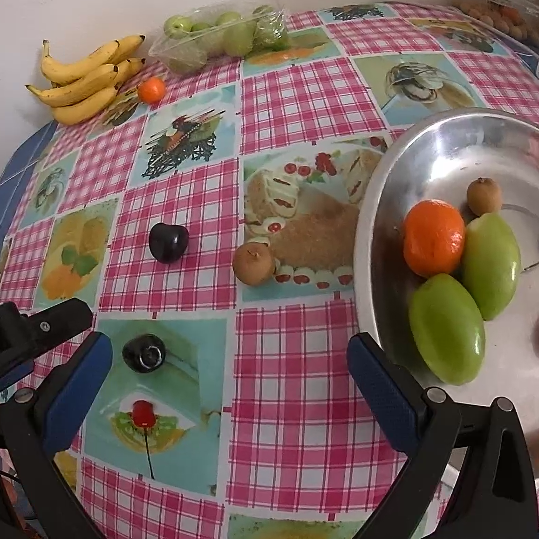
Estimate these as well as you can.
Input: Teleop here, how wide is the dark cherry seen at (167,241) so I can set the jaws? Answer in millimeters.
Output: It measures about 28 mm.
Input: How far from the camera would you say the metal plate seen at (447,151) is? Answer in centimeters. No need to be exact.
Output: Close to 14 cm.
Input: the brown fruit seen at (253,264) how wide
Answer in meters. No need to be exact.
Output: Approximately 0.02 m.
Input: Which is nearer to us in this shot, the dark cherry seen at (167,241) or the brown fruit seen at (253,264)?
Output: The brown fruit is nearer the lens.
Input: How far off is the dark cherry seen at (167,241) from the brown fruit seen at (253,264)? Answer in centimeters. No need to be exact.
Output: It comes to 7 cm.
